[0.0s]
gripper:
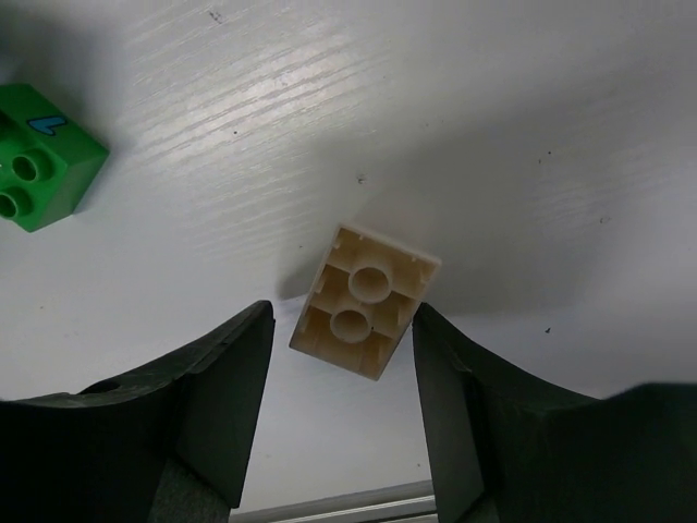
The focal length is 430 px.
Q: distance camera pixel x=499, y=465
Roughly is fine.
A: ~0.06 m
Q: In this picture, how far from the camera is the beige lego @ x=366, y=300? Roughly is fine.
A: ~0.13 m
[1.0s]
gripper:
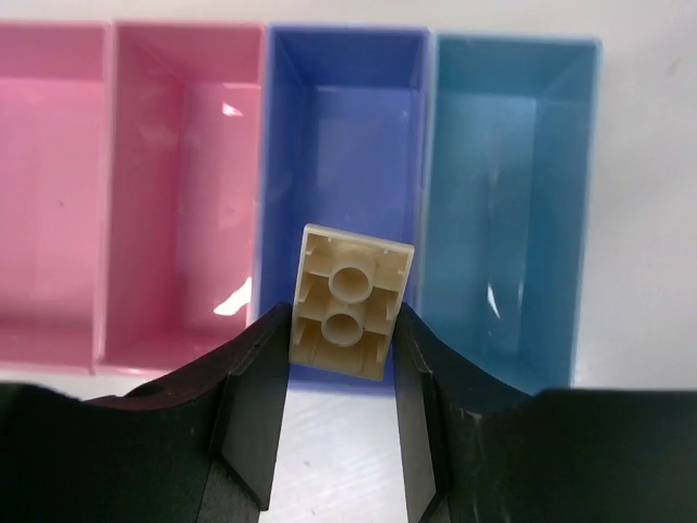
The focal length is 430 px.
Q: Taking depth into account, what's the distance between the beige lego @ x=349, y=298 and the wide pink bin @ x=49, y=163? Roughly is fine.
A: ~0.25 m
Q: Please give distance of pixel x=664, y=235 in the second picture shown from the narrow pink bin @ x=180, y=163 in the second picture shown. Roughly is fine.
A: ~0.30 m
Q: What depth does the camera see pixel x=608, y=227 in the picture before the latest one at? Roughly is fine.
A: ~0.13 m
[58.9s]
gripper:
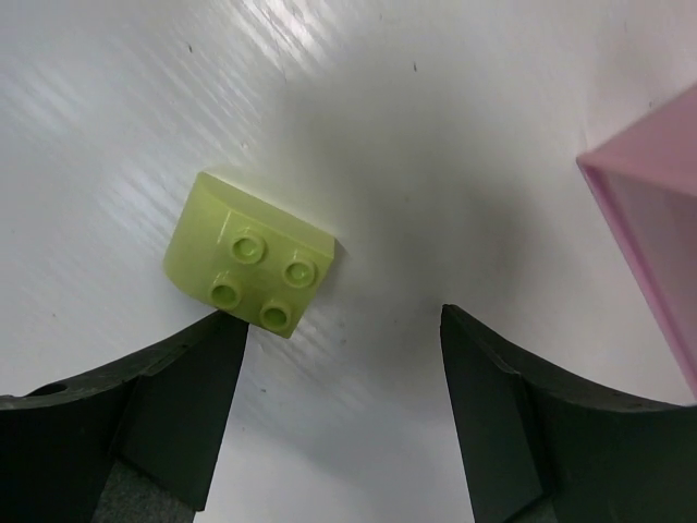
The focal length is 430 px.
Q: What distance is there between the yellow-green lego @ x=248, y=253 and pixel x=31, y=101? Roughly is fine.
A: ~0.08 m
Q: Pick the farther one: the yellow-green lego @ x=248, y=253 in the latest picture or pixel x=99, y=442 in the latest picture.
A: the yellow-green lego @ x=248, y=253 in the latest picture
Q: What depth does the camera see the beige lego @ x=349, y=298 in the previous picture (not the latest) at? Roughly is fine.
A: ~0.13 m
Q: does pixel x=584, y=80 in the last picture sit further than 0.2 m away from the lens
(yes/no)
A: no
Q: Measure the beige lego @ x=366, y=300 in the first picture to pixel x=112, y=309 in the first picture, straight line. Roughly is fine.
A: ~0.11 m
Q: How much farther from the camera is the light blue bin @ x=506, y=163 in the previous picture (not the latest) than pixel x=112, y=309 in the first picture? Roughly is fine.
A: 0.09 m
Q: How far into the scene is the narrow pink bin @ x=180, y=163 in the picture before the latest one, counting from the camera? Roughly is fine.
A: ~0.26 m
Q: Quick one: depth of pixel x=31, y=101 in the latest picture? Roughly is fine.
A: ~0.12 m
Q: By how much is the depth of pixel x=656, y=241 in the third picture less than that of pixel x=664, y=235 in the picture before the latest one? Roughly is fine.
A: 0.13 m
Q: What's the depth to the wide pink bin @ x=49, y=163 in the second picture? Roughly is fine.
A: ~0.27 m
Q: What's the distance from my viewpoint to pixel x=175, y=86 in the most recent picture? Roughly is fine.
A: ~0.12 m
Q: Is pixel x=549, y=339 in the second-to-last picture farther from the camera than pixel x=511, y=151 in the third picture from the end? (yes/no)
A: yes
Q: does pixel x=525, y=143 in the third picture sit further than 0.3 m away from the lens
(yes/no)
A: no
